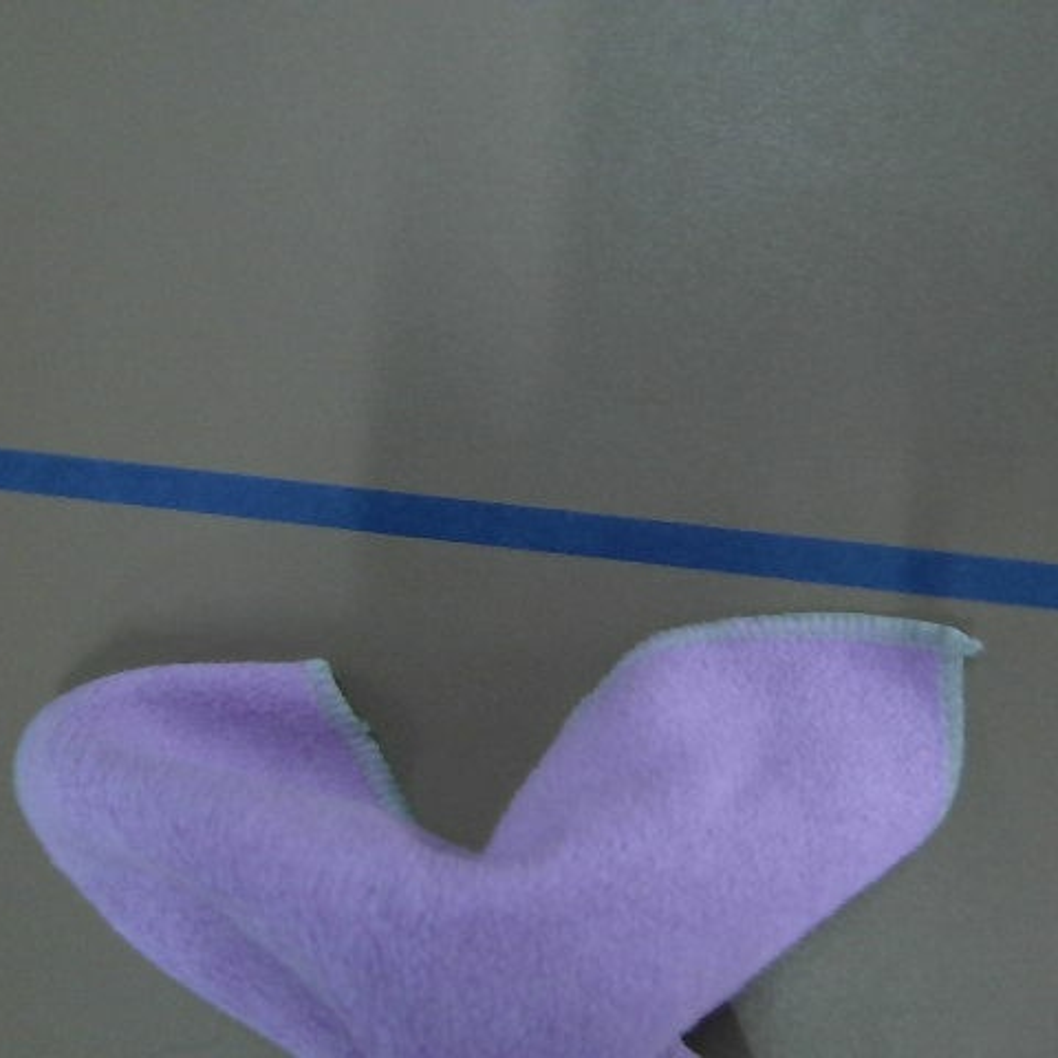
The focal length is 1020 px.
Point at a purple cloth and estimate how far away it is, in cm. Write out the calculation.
Position in the image: (759, 761)
Endpoints: (80, 888), (939, 818)
Apparent size = √((939 − 80)² + (888 − 818)²) = 862 px
True size ≈ 18.3 cm
Depth = focal length × true size ÷ apparent size = 1020 × 18.3 ÷ 862 = 21.7 cm
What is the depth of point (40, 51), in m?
0.24
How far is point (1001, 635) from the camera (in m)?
0.22
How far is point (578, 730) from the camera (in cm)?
21.3
